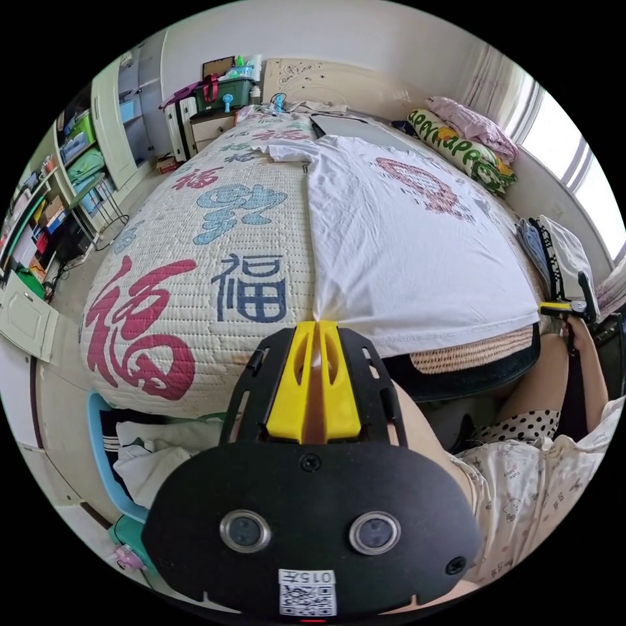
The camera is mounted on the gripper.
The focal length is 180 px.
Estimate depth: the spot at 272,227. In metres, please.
Maybe 0.325 metres.
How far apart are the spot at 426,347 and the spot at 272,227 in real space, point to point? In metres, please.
I get 0.346 metres.
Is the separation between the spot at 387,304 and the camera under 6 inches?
no
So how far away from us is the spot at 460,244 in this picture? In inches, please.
I'd say 14.5 inches.
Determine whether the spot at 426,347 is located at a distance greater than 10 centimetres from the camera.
yes
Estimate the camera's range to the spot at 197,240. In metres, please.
Depth: 0.286 metres.
